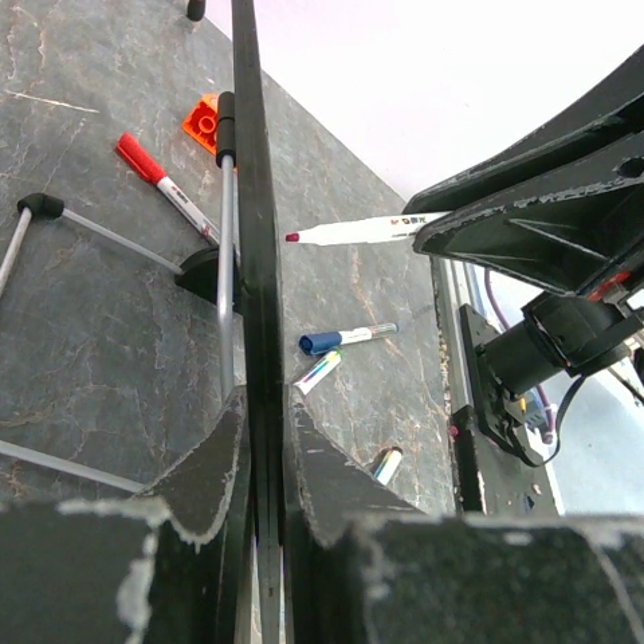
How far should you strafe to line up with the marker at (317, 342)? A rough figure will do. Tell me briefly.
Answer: I'd say 30 mm right.
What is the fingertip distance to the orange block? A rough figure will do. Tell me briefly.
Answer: The orange block is 389 mm away.
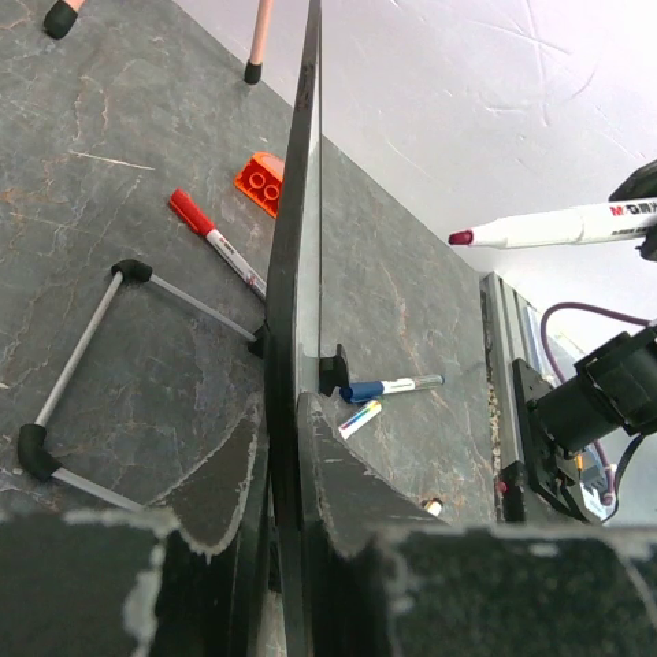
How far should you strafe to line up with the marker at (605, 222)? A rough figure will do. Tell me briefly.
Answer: I'd say 80 mm right.
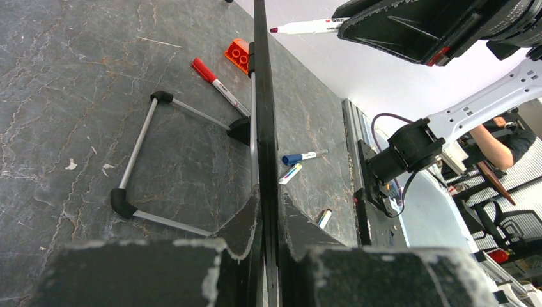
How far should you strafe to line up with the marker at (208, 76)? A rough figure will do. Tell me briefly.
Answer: I'd say 93 mm left.
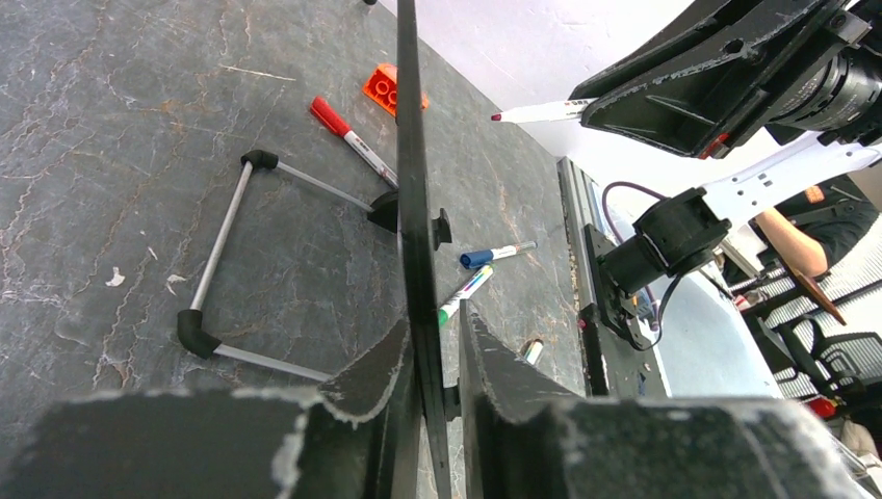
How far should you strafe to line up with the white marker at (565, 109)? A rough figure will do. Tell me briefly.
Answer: I'd say 66 mm right.
